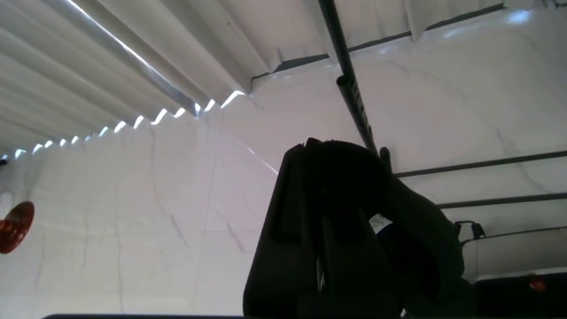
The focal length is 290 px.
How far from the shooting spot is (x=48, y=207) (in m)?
2.142

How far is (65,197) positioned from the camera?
6.915 feet

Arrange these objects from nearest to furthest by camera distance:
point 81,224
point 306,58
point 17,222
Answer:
point 306,58 < point 81,224 < point 17,222

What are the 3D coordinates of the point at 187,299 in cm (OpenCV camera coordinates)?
(-45.4, 65.9, 137.0)

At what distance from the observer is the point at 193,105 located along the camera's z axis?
1.850 meters

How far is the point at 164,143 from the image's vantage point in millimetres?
1885

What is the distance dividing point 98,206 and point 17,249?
0.829m

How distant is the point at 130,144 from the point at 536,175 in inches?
87.02

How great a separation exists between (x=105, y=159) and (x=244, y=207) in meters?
1.277

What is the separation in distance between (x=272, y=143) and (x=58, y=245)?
166.2cm

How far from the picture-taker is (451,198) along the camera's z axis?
109.1cm

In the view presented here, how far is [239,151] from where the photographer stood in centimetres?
160.5

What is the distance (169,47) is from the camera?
1418 mm

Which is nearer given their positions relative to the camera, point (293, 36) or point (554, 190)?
point (554, 190)

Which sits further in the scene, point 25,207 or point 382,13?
point 25,207

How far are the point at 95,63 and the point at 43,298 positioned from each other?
1494mm

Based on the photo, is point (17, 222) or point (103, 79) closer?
point (103, 79)

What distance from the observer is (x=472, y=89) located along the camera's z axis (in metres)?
1.217

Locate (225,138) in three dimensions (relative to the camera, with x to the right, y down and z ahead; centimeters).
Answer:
(-33.2, -13.0, 168.4)

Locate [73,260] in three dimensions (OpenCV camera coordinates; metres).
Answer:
(-1.331, 0.635, 1.812)

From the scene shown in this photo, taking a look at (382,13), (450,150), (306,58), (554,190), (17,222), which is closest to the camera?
(554,190)

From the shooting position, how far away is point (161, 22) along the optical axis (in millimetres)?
1313

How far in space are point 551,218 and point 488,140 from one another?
0.330 metres
